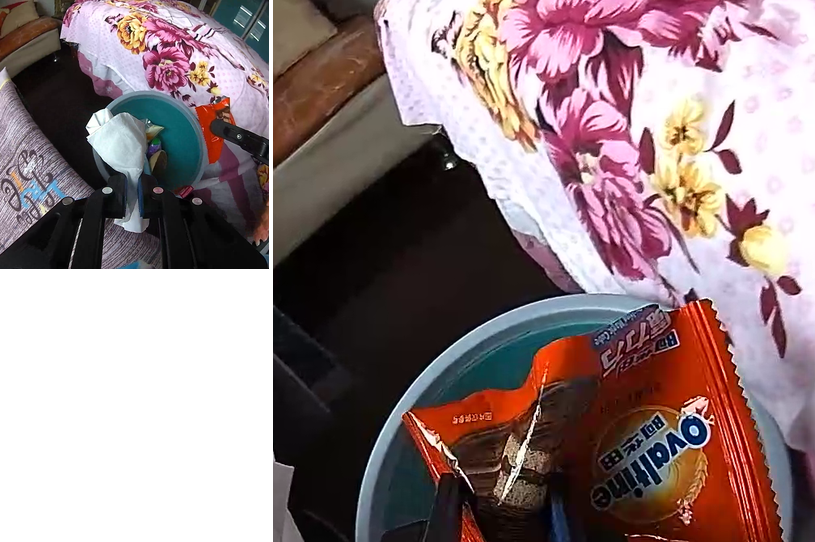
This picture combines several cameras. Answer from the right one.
Input: What's the depth to the point at 784,323 in mm?
Output: 150
Input: Find the distance between the point at 770,96 and the orange Ovaltine wrapper seen at 674,458. Report lengths in mm.
Output: 121
Input: what is distance of the orange Ovaltine wrapper seen at 674,458 to the camera
Report lengths in mm.
Output: 105
Input: quick q: the point at 770,96 under 190mm from the cam? (yes/no)
Output: Yes.
Input: How far is the point at 466,377 from where the picture was taken in mm?
Output: 300
